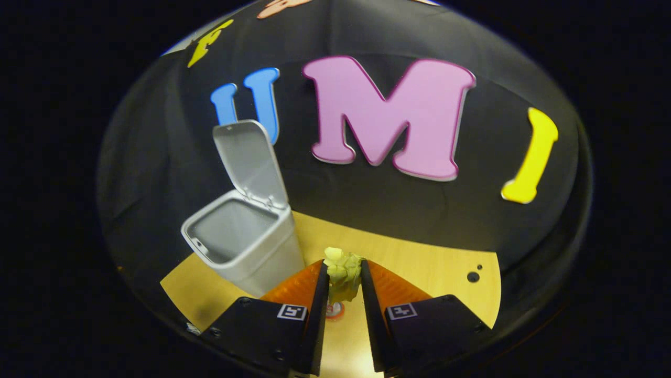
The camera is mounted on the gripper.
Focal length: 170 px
<question>Relative to the camera, is the crumpled paper located at x=343, y=273 nearer than the worktop located at x=419, y=262? True or false?</question>
<answer>True</answer>
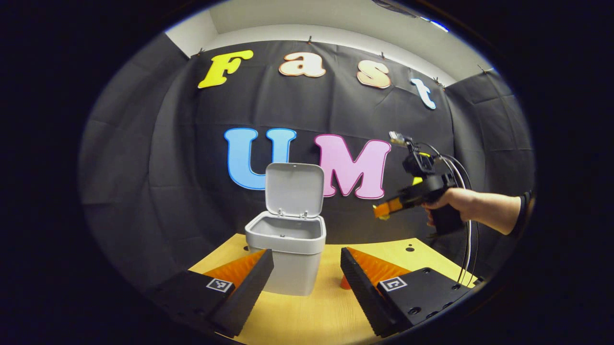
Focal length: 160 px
<question>Relative to the camera, is the surface at x=396, y=103 nearer than the surface at x=295, y=175? True or false?</question>
<answer>False</answer>
